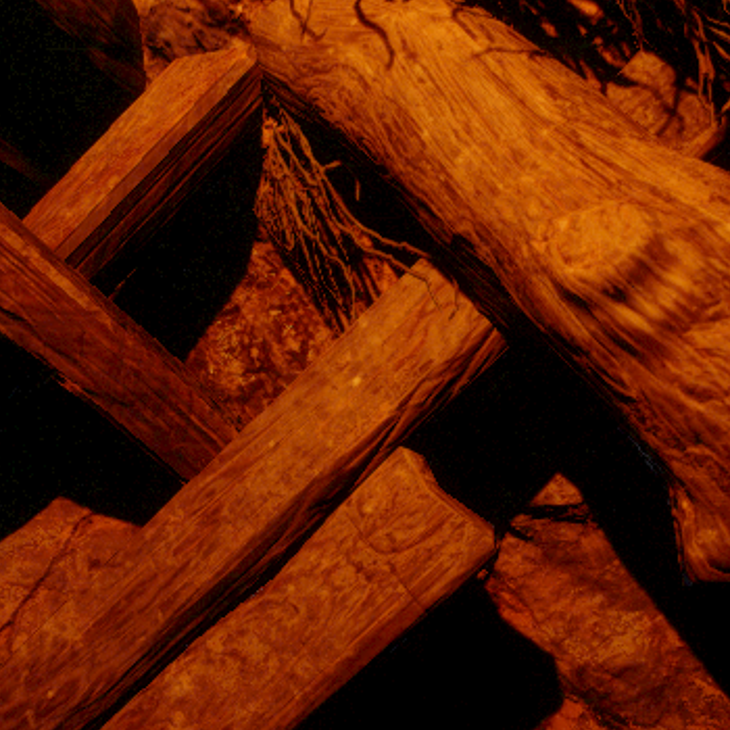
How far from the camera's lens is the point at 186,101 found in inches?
58.8

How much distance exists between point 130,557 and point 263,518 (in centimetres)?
31

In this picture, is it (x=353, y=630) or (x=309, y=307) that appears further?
(x=309, y=307)

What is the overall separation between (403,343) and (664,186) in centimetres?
52

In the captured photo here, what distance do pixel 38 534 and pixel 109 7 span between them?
1.32 m

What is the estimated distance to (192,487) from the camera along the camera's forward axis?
1.33m

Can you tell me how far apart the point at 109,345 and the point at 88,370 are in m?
0.07

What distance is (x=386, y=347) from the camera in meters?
1.27

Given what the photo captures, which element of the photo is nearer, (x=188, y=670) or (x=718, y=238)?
(x=718, y=238)

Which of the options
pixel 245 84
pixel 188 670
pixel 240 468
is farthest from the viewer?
pixel 245 84

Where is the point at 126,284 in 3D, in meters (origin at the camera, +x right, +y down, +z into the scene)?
(-0.64, -0.20, 1.89)

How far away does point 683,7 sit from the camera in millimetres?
1118

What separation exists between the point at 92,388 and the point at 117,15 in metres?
0.76

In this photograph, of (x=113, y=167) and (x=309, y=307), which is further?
(x=309, y=307)

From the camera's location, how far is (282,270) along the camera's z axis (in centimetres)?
176

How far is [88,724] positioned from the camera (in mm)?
1246

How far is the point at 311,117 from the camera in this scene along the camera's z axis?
4.55 feet

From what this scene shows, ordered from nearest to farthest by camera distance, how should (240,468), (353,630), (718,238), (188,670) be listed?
(718,238), (353,630), (188,670), (240,468)

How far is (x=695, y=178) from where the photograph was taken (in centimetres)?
88

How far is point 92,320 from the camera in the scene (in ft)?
4.47

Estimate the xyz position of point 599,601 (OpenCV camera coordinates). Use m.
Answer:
(0.51, 0.52, 1.38)

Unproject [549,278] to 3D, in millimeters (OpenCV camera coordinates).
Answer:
(249, -110, 916)

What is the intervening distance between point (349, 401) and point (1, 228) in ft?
2.34
